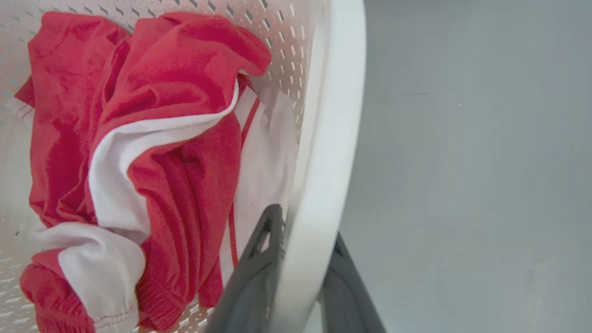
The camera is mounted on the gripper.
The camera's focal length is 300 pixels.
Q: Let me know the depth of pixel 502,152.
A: 8.4 inches
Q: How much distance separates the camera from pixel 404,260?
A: 8.4 inches
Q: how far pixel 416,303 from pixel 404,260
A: 1.2 inches
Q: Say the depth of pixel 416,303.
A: 8.3 inches
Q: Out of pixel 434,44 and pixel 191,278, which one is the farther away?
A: Pixel 434,44
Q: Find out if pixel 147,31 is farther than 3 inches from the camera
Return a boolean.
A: True
